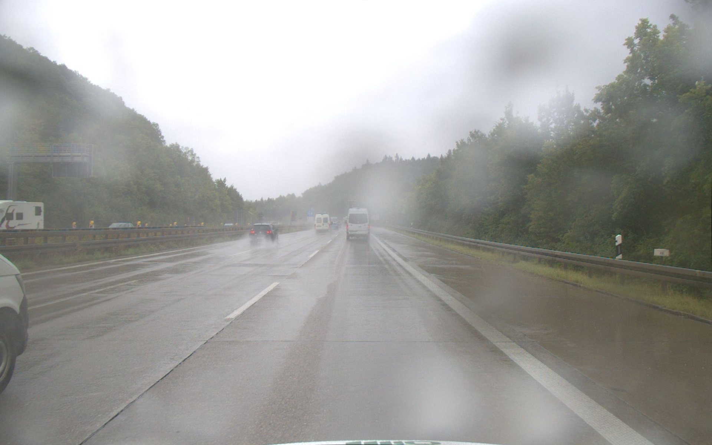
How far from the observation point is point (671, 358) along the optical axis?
22.5 feet

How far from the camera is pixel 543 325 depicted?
912cm

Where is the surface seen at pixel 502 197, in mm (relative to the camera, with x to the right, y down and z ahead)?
(10498, -1550, 44701)

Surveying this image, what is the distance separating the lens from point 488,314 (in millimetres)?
10257

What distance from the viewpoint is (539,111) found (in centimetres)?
3847

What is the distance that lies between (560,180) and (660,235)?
7.00 m

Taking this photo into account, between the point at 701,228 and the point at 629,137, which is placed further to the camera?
the point at 629,137

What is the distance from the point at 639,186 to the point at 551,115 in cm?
1709

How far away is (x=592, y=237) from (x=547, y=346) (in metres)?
21.6

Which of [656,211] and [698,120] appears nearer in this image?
[698,120]

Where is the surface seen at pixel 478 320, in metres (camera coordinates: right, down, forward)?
(1.85, 1.54, 9.47)

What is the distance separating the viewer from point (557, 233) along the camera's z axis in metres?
30.6

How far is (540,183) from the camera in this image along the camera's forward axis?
33312mm

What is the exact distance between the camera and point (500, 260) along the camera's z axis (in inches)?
932

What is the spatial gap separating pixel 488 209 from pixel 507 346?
37705 millimetres

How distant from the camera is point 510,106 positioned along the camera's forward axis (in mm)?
50875

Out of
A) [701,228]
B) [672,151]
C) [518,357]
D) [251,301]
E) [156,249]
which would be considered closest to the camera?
[518,357]

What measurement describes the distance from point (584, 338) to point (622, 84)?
16210 millimetres

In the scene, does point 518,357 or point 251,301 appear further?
point 251,301

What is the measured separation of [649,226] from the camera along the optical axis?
24.6 m

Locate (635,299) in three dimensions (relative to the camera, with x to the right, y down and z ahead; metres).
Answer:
(5.56, 1.57, 12.19)

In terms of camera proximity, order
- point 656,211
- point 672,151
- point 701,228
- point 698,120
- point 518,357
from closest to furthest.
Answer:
1. point 518,357
2. point 698,120
3. point 701,228
4. point 672,151
5. point 656,211

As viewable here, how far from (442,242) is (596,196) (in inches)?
516
